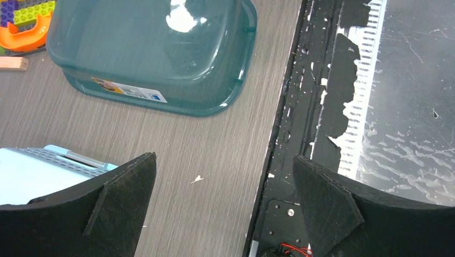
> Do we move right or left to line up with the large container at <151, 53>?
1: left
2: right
1
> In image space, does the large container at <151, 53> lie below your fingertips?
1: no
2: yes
1
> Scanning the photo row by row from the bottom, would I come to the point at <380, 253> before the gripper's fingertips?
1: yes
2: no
1
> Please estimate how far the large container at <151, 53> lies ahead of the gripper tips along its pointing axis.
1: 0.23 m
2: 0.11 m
1
